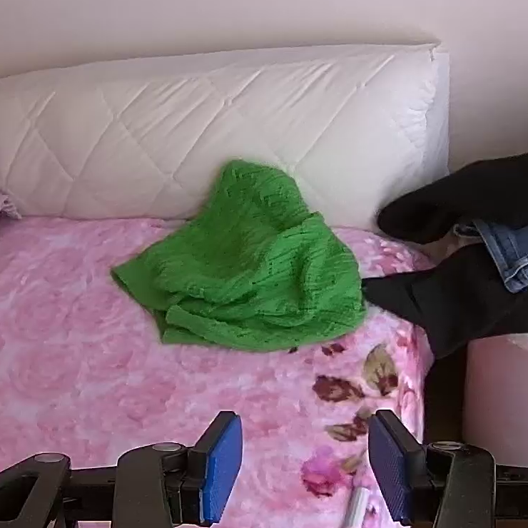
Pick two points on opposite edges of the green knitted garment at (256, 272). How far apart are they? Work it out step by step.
Physical span: about 27.9 cm
Edges: (171, 342), (322, 220)
Span in pixels = sqrt((322 - 171)^2 + (342 - 220)^2) = 194 px
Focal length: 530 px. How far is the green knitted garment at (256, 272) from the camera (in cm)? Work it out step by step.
Depth = focal length * physical span / span in pixels = 530 * 27.9 / 194 = 76.2 cm
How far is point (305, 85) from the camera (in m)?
0.795
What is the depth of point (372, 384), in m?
0.652
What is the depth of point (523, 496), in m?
0.082
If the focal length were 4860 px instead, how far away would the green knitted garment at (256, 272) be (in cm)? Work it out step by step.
Depth = focal length * physical span / span in pixels = 4860 * 27.9 / 194 = 698.9 cm
